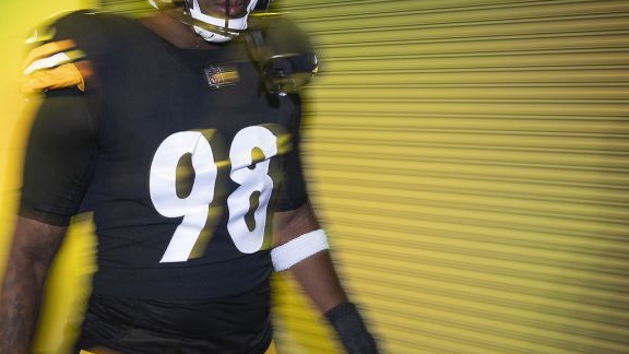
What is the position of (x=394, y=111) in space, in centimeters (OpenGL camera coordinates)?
(26, 22, -354)

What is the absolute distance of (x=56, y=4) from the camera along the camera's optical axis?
198 inches

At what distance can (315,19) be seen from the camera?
373 centimetres

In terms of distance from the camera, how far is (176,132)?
1.80m

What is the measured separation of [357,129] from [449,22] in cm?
52

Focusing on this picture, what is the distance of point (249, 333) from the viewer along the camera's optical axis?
1.90 metres

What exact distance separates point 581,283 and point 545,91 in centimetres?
56

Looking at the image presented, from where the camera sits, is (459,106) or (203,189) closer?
(203,189)

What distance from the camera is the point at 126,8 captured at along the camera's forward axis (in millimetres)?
4768

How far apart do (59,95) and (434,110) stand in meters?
1.88

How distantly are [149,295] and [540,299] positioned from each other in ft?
5.58

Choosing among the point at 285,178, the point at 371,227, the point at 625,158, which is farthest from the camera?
the point at 371,227

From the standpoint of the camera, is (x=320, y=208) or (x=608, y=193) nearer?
(x=608, y=193)

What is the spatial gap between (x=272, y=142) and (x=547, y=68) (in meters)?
1.39

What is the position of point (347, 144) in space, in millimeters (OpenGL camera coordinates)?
(113, 112, -3691)

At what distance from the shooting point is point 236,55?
1926 mm

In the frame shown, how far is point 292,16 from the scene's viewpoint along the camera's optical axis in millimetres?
3783

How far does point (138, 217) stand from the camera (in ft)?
5.88

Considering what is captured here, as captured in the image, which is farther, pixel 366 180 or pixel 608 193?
pixel 366 180

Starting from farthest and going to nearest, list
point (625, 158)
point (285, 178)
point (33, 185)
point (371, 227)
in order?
point (371, 227) > point (625, 158) > point (285, 178) > point (33, 185)

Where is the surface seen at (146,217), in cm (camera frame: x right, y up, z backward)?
(-29, -7, -179)

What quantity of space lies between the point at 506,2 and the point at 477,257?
782mm

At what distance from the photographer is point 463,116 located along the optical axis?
334 centimetres
